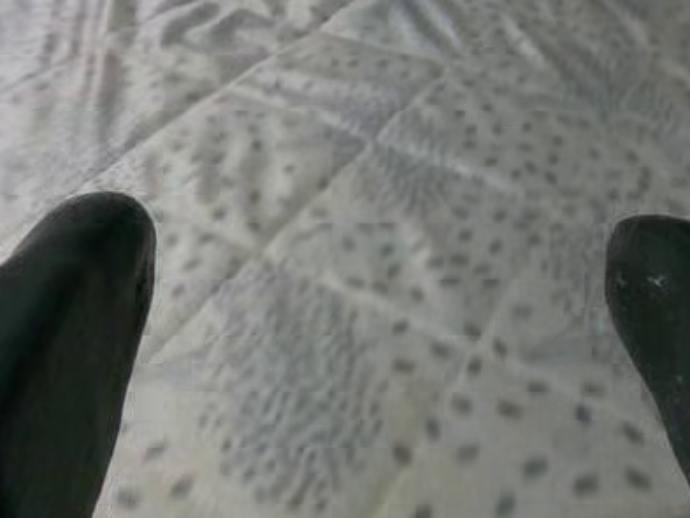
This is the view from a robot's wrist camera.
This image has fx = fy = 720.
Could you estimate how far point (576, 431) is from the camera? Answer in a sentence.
Point (576, 431) lies at roughly 24.5 cm from the camera.
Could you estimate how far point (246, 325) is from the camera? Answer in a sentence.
Point (246, 325) lies at roughly 27.1 cm from the camera.
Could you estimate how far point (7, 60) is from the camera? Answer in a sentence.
Point (7, 60) lies at roughly 40.1 cm from the camera.
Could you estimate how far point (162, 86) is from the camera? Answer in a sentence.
Point (162, 86) lies at roughly 38.7 cm from the camera.
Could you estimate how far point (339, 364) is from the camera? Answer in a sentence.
Point (339, 364) lies at roughly 26.0 cm from the camera.
